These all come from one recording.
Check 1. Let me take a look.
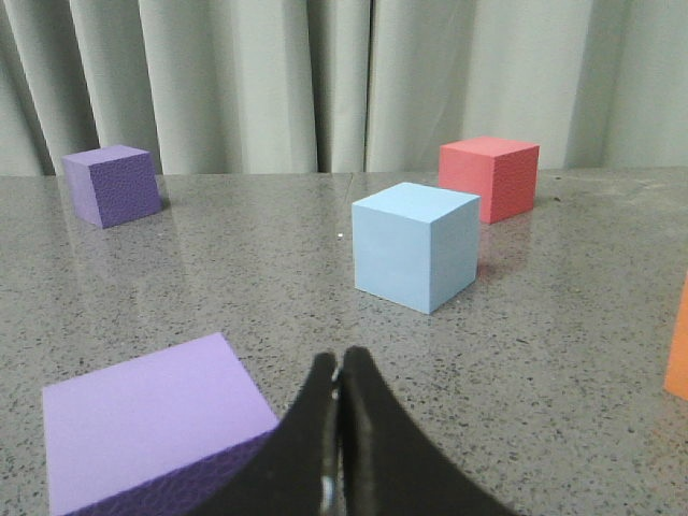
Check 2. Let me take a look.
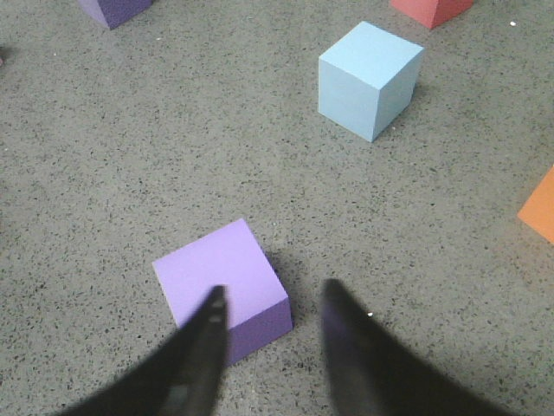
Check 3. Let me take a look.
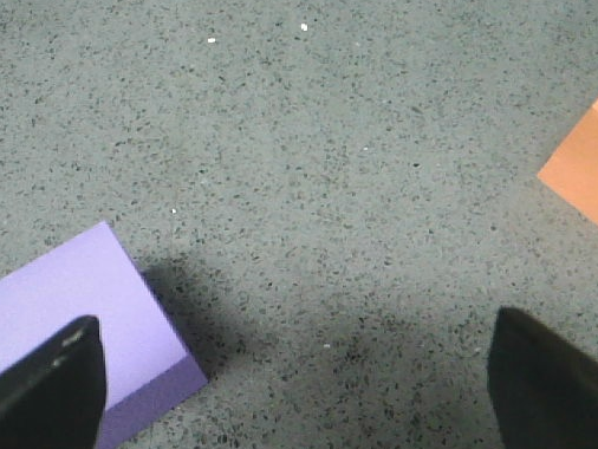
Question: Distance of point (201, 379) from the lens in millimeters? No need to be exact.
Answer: Approx. 239 mm.

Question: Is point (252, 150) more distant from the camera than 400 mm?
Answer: No.

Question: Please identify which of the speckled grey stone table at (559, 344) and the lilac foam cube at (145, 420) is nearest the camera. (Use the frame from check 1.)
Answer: The lilac foam cube.

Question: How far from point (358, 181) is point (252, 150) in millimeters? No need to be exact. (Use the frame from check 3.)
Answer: Approx. 56 mm.

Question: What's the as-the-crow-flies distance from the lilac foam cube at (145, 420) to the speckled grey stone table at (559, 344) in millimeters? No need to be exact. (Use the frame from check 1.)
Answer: Approx. 218 mm.

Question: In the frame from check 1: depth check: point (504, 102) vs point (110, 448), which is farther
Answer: Point (504, 102).

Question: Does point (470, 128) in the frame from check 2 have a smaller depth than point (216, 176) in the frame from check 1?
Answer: Yes.

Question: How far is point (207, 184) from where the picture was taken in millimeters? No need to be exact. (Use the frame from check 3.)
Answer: Approx. 286 mm.

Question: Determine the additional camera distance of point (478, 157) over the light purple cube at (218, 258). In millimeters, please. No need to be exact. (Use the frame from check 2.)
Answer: Approx. 99 mm.

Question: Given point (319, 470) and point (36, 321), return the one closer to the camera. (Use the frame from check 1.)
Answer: Point (319, 470).

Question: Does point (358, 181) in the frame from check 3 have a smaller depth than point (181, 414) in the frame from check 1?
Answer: No.

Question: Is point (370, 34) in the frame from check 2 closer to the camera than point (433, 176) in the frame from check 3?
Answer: No.

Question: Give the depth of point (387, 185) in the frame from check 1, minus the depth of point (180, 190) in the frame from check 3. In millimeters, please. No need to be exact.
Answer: 292 mm.

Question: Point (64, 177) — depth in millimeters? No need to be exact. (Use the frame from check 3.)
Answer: Approx. 285 mm.

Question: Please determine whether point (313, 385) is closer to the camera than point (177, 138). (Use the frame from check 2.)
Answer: Yes.

